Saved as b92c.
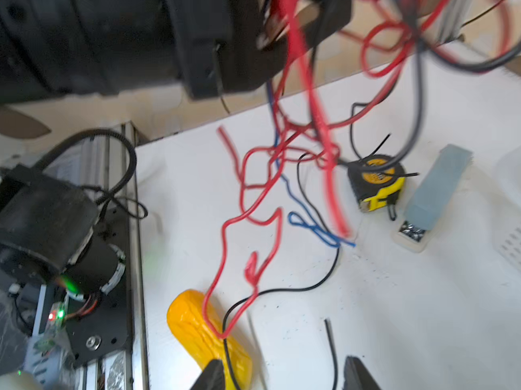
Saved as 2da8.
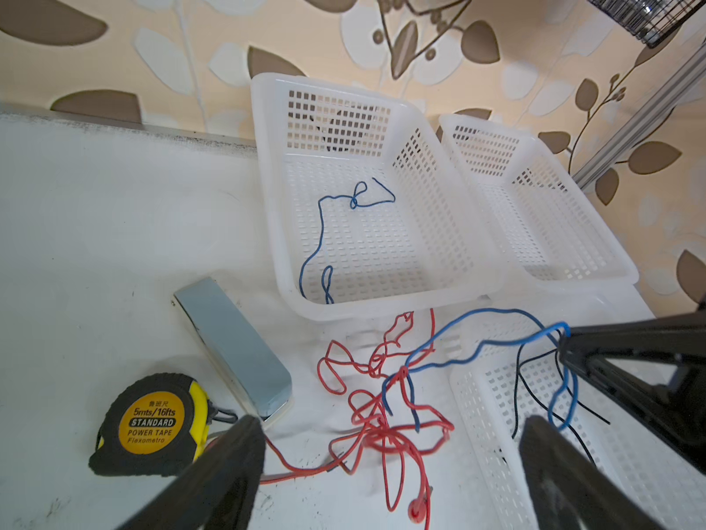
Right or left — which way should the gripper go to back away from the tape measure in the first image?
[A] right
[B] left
B
